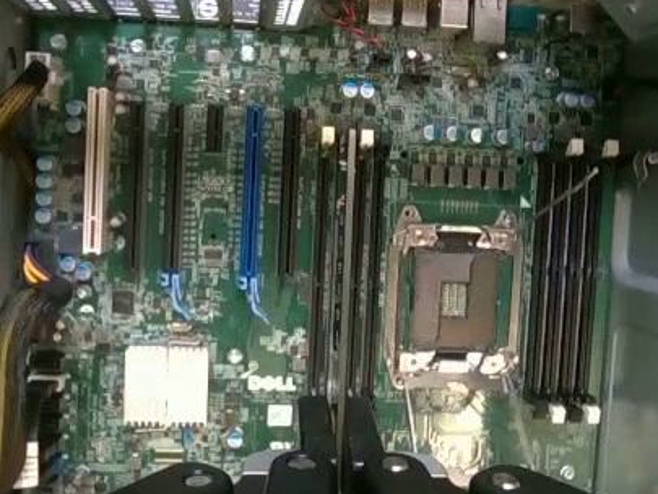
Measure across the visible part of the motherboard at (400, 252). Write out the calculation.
Real span ~ 29.9 cm
Edge pixels: (58, 265), (600, 246)
Span in pixels = sqrt((600 - 58)**2 + (265 - 246)**2) = 542 px
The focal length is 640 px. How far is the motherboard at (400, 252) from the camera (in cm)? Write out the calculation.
Distance from the camera = focal length * real span / span in pixels = 640 * 29.9 / 542 = 35.3 cm
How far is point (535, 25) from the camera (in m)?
0.35
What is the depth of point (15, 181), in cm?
32.8
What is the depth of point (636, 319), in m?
0.34
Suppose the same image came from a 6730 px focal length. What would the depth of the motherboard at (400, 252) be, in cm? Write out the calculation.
Distance from the camera = focal length * real span / span in pixels = 6730 * 29.9 / 542 = 371.3 cm
